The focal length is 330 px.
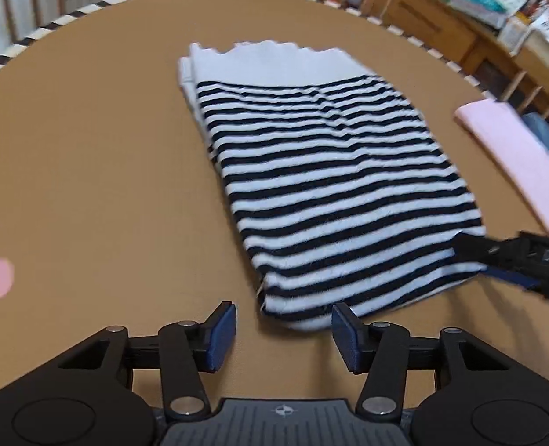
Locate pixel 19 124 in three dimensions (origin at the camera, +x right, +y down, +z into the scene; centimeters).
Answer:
(-21.8, -8.5, 20.7)

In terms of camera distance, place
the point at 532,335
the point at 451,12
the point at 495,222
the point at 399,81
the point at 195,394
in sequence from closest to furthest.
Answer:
the point at 195,394, the point at 532,335, the point at 495,222, the point at 399,81, the point at 451,12

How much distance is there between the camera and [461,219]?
0.248m

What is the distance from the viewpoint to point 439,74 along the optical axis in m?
0.452

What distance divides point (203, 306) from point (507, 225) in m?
0.316

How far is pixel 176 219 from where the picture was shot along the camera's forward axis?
20.2 centimetres

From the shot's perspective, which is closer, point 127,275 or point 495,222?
point 127,275

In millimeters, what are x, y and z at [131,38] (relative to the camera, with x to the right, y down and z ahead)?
(-162, -208, 301)

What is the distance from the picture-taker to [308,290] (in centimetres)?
18.8

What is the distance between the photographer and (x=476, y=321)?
21.3 cm

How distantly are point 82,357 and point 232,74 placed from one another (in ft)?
0.877

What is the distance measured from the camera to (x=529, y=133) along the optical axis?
0.407m

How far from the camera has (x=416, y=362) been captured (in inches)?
3.42

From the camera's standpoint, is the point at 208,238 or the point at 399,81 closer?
the point at 208,238

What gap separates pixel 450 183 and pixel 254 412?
276mm

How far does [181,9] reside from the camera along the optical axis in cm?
36.3

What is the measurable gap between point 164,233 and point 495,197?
339 mm
